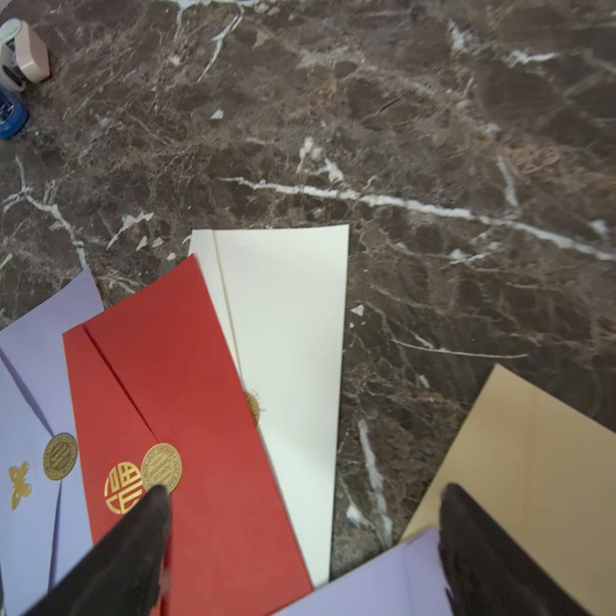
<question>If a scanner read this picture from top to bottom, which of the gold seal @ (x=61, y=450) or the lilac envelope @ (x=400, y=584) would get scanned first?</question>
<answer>the gold seal</answer>
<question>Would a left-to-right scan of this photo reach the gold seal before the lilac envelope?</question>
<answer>yes</answer>
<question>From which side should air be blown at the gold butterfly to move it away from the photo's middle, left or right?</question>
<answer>right</answer>
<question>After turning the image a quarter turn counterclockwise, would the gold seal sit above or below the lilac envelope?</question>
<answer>below</answer>
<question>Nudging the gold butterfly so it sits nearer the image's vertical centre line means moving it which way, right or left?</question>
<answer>right</answer>
